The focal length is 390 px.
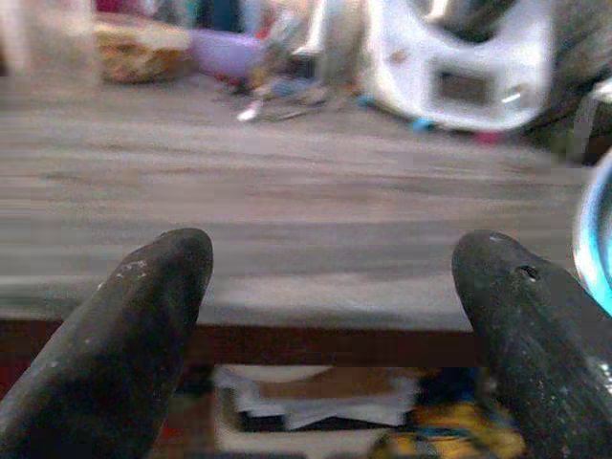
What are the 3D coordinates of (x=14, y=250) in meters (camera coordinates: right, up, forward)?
(-0.171, -0.012, 0.221)

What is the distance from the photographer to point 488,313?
81 mm

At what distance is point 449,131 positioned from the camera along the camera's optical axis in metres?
0.617

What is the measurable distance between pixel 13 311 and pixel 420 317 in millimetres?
210

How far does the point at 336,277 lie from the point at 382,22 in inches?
20.30

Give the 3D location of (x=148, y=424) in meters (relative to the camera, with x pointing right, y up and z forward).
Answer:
(-0.028, -0.034, 0.067)

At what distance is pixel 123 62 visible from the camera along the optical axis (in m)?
0.512

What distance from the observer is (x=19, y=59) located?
407 mm

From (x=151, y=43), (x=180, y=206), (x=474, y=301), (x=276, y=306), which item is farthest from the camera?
(x=151, y=43)

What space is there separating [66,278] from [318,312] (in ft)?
0.451

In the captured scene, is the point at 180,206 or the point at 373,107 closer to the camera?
the point at 180,206

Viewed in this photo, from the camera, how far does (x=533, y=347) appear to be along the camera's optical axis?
0.218 feet

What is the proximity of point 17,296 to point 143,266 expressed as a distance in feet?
0.547

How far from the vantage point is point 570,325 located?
61 millimetres

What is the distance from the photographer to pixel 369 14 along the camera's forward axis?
60.5cm

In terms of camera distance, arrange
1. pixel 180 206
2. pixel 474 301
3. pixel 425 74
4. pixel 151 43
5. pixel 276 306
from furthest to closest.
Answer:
pixel 425 74
pixel 151 43
pixel 180 206
pixel 276 306
pixel 474 301

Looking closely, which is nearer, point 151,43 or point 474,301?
point 474,301

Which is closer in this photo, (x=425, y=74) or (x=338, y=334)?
(x=338, y=334)

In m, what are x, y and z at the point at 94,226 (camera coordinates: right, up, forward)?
(-0.144, 0.002, 0.256)

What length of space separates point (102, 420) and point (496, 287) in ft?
0.244

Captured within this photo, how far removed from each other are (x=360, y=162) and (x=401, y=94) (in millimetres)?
209

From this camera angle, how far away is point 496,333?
77 mm

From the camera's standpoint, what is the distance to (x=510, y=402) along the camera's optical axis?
73mm
